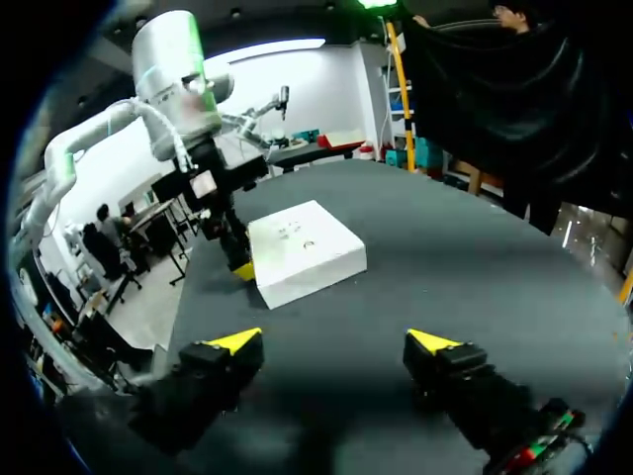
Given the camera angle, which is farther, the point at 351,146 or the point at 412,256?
the point at 351,146

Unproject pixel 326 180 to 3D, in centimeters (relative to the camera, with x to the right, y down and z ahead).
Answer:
(-1.0, -24.5, 67.7)

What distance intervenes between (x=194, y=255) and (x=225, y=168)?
0.313m

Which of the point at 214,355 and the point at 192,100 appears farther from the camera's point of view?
the point at 192,100

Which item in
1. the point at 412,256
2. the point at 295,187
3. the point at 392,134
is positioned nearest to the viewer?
the point at 412,256

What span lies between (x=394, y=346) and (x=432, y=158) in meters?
2.786

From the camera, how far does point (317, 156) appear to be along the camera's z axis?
4.702ft

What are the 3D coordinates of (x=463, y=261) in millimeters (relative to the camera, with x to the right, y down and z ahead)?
(196, 13, 260)

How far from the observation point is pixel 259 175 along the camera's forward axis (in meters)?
0.237

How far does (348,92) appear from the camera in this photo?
9.233ft

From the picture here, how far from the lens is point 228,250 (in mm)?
227

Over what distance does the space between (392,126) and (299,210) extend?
360.0 cm

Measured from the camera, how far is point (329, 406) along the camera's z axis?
14.7 centimetres

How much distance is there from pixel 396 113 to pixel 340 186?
125.38 inches

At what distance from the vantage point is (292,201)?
0.565 m

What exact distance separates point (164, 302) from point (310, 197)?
74.11 inches

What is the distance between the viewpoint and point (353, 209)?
45.3 cm

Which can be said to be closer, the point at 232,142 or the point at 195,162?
the point at 195,162

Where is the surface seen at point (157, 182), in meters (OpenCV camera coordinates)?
(-1.634, -0.665, 1.375)

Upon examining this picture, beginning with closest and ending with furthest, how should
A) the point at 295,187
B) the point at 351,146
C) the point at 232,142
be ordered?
the point at 295,187, the point at 351,146, the point at 232,142

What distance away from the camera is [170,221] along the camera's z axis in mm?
2048

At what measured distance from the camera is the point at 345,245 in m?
0.262

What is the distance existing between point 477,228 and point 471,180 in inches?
84.00
